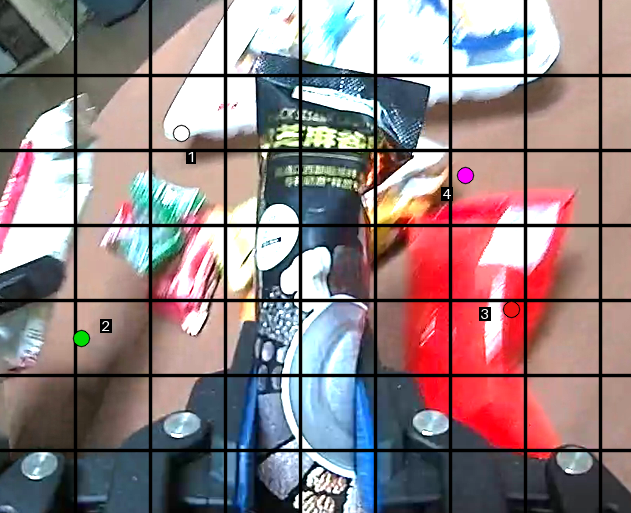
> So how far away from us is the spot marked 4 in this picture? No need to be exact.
I'd estimate 242 millimetres.
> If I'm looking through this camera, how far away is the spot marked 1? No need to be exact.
It's roughly 327 millimetres from the lens.
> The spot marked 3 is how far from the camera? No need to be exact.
The depth is 154 millimetres.
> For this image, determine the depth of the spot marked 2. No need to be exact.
Maybe 318 millimetres.
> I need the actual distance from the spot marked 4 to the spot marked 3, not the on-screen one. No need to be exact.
They're about 108 millimetres apart.
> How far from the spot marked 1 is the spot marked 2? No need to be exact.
It comes to 168 millimetres.
